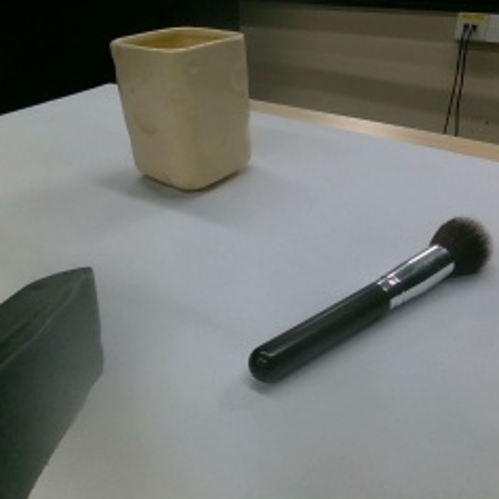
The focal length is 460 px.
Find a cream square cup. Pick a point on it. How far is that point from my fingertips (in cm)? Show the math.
Where the fingertips would meet: pixel (315, 278), depth ≈ 11.2 cm
Cream square cup: pixel (182, 76), depth ≈ 31.2 cm
Forward = object depth - fingertip depth = 31.2 - 11.2 = 20.0 cm
Right of the fingertips ≈ -7.5 cm
Down from the fingertips ≈ -12.6 cm
Total distance = √(forward² + right² + down²) = √(20.0² + (-7.5)² + (-12.6)²) = 24.8 cm
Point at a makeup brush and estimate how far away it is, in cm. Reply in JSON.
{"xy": [455, 255], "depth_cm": 26.0}
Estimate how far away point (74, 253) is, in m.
0.299
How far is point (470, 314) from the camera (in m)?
0.241
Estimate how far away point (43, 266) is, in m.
0.290
